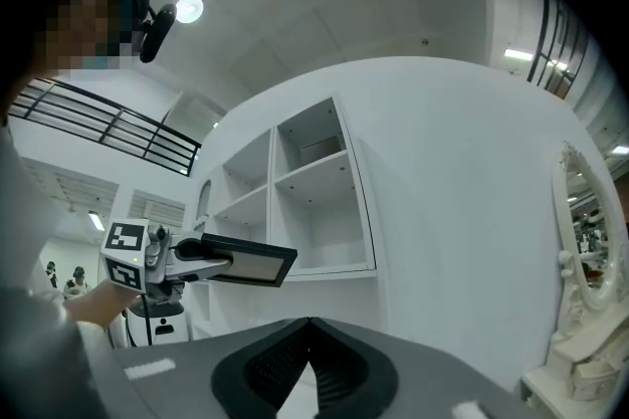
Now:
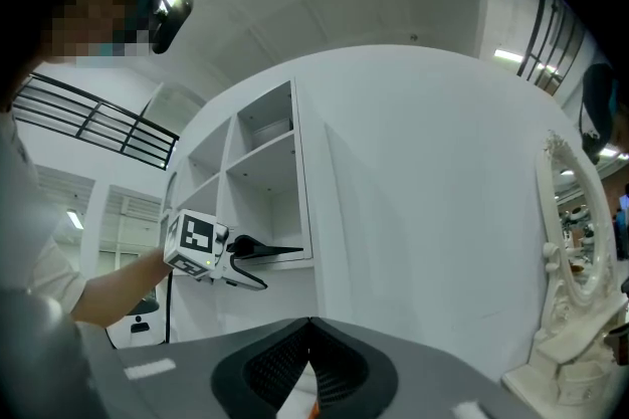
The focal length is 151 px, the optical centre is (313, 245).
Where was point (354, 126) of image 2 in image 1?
[388, 142]
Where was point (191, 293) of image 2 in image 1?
[227, 298]
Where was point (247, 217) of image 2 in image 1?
[294, 228]
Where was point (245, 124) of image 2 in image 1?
[285, 137]
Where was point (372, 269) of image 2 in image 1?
[409, 278]
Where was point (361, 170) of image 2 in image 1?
[398, 185]
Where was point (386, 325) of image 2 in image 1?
[421, 328]
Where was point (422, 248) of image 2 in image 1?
[454, 259]
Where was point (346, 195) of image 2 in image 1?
[384, 209]
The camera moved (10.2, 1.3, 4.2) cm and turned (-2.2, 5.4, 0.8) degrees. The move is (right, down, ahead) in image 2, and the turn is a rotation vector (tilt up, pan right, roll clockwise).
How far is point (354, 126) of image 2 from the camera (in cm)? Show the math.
In image 1: (388, 142)
Lens distortion: too large to triangulate
Estimated depth ≈ 51.3 cm
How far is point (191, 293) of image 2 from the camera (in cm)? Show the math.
In image 1: (227, 298)
Lens distortion: too large to triangulate
Estimated depth ≈ 59.9 cm
